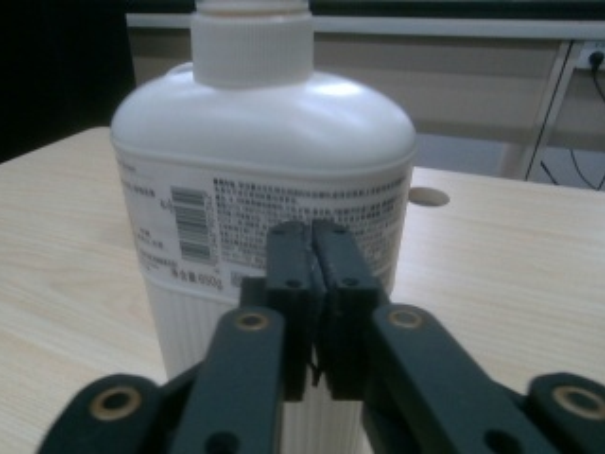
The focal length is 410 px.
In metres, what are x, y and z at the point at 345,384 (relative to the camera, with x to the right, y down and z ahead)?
(0.008, 0.032, 0.083)

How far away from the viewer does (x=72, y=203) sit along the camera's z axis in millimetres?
441

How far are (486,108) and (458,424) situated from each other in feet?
5.464

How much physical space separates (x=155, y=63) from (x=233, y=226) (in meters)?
2.044

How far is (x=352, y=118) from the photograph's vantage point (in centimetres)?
11.8

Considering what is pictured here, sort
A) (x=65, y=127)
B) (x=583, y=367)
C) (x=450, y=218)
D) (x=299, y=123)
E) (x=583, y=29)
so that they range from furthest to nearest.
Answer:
(x=65, y=127)
(x=583, y=29)
(x=450, y=218)
(x=583, y=367)
(x=299, y=123)

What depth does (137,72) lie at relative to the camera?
1.960 metres

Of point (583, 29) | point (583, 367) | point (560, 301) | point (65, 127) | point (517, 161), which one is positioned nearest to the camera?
point (583, 367)

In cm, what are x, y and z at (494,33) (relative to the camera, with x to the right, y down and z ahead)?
(59.8, -60.7, 133.5)

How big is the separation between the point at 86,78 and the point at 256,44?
5.090 feet

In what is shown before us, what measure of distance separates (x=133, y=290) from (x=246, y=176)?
24.2cm

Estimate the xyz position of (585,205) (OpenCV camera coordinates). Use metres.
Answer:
(0.297, -0.023, 0.457)

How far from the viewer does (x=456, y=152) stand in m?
1.687

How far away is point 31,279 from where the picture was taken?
325 mm

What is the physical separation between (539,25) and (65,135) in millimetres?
1630

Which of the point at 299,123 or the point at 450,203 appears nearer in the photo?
the point at 299,123

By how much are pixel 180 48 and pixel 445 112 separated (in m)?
1.169

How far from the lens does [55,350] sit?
0.859 feet

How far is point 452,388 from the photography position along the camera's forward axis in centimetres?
5.7

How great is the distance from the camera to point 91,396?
5.3 centimetres

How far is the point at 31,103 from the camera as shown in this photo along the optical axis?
141.2 centimetres

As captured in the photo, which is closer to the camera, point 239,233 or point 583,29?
point 239,233

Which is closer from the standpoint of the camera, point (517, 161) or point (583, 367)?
point (583, 367)
